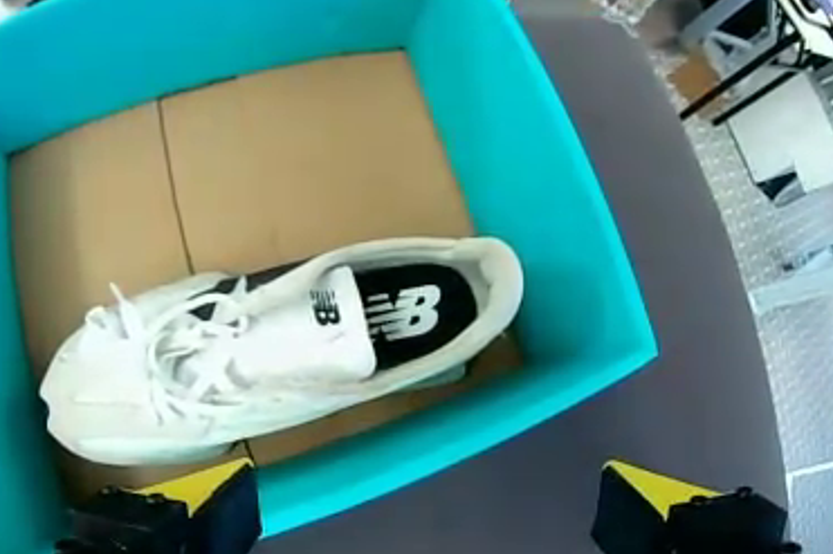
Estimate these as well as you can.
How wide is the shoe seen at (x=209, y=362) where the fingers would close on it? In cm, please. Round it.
7

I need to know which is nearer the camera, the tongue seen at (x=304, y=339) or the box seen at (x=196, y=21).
tongue

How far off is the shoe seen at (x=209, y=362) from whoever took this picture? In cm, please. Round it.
21

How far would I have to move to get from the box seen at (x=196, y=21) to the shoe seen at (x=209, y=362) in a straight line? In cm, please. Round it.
22

